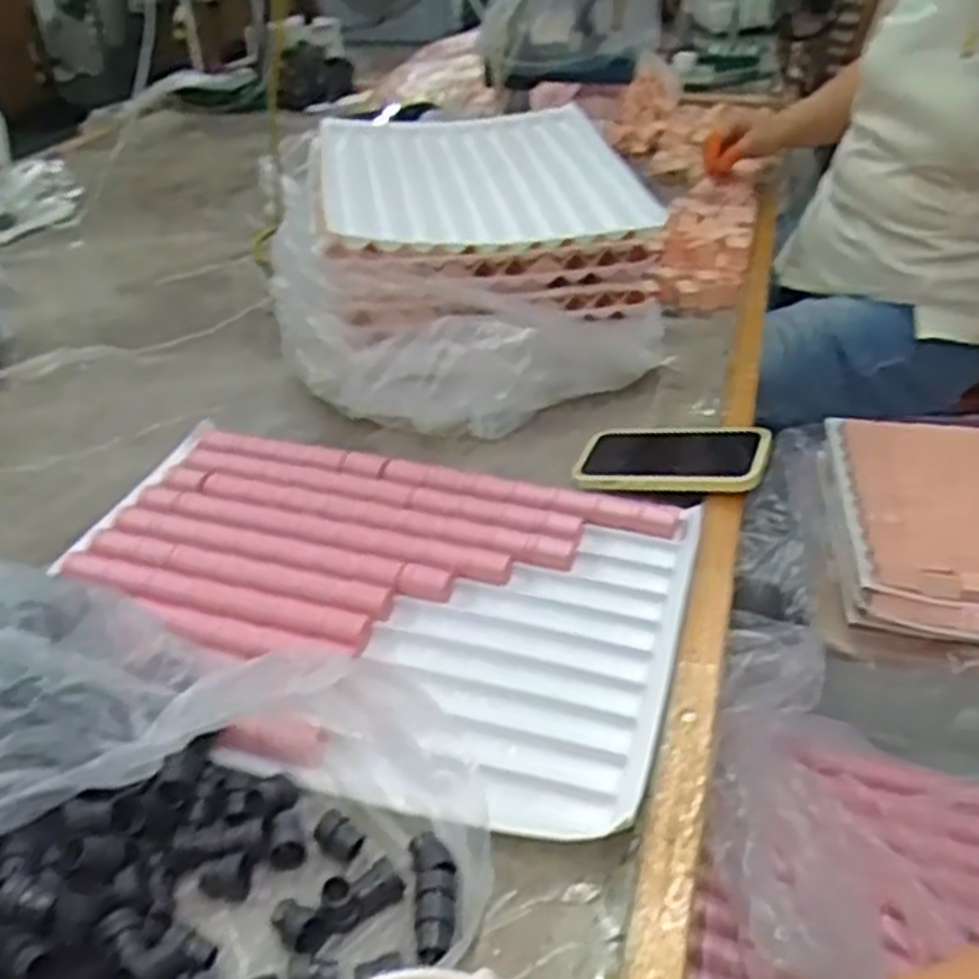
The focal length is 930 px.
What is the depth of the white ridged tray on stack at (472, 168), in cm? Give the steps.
Opposite edges: (322, 211), (652, 194)
Actual size ≈ 34.6 cm
Size in the image = sqrt((652 - 322)^2 + (211 - 194)^2) = 330 px
Distance = focal length * actual size / size in the image = 930 * 34.6 / 330 = 97.5 cm
